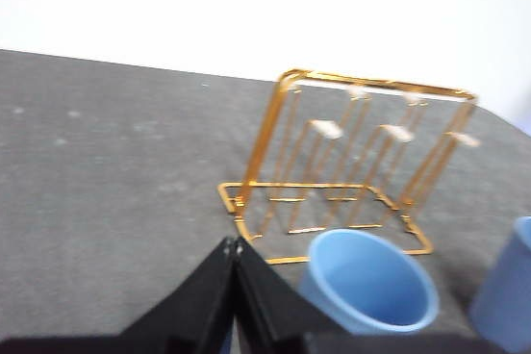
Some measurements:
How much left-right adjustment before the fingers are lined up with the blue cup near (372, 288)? 0.103 meters to the right.
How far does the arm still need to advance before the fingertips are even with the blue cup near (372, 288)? 0.156 meters.
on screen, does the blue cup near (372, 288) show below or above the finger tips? Below.
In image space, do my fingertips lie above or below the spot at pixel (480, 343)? Above.
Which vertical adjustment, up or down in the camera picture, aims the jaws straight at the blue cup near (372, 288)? Down.
